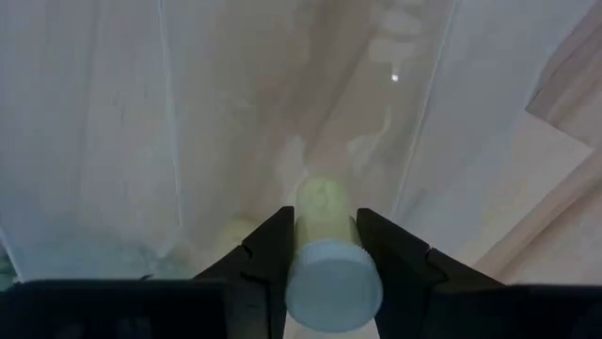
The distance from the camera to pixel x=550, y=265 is 16 centimetres.
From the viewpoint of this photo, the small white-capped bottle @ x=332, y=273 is 7 centimetres away.
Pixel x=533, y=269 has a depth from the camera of 16 centimetres.
